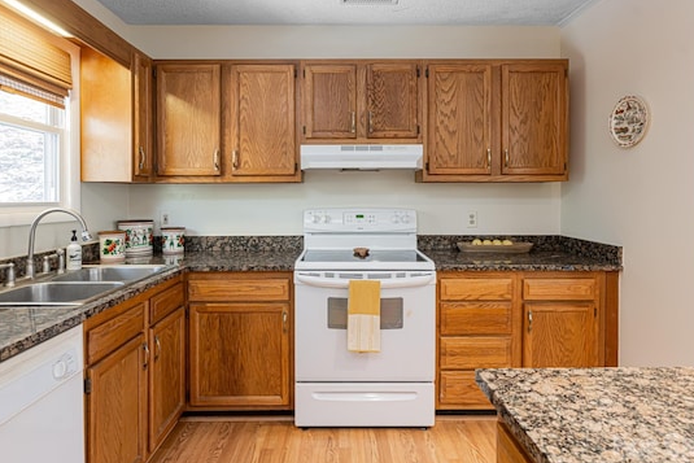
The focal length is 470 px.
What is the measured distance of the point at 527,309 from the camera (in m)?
2.68

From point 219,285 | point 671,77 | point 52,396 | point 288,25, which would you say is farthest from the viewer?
point 288,25

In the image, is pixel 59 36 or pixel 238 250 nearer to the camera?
pixel 59 36

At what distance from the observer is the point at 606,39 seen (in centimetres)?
273

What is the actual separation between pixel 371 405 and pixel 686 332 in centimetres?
151

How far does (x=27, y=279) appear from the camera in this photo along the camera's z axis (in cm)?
203

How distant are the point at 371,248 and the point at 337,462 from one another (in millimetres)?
1378

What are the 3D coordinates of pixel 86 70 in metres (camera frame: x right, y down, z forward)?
(-1.45, -0.90, 2.61)

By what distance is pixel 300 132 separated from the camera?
2920 mm

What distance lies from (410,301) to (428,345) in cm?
26

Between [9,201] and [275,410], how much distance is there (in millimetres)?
1732

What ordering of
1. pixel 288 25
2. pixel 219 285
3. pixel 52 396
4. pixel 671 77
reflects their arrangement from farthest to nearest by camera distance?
pixel 288 25
pixel 219 285
pixel 671 77
pixel 52 396

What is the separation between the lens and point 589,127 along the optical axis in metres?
2.92

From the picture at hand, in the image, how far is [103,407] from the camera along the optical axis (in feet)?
5.51

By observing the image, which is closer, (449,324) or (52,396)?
(52,396)

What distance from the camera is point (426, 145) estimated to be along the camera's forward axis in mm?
2952

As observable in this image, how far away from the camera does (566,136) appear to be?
9.74ft

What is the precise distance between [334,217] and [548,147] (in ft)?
4.63

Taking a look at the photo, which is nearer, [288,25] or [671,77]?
[671,77]

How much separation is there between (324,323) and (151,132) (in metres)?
1.56

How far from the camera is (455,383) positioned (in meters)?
2.69

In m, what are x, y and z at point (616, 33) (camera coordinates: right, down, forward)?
(1.46, -1.08, 2.63)

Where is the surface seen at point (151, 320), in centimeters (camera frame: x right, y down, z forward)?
(-89, 41, 213)
